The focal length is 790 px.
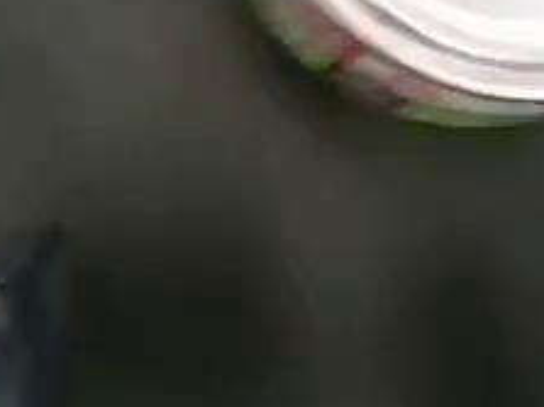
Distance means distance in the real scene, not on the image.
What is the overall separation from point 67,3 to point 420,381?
3.38 inches

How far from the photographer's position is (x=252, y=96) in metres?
0.133

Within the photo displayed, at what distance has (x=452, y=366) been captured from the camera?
5.21 inches

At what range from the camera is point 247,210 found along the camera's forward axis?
131 mm

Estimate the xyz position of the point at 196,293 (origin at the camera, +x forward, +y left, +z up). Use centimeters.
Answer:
(12.9, 1.2, -1.4)

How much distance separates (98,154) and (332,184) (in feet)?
0.128

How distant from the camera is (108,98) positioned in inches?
5.13

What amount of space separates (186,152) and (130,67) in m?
0.017

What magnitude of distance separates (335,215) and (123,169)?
3.6cm

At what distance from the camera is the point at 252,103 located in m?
0.132

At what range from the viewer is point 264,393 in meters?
0.129

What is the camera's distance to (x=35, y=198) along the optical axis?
128 mm

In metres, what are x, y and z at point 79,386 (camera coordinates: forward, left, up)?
(0.127, 0.030, -0.028)

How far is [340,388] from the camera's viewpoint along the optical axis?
13.0cm

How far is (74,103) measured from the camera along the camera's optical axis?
130mm

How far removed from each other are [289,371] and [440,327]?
2.6cm

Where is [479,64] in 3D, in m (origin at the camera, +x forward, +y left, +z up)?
(0.102, -0.027, 0.018)

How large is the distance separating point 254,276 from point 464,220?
0.120 feet
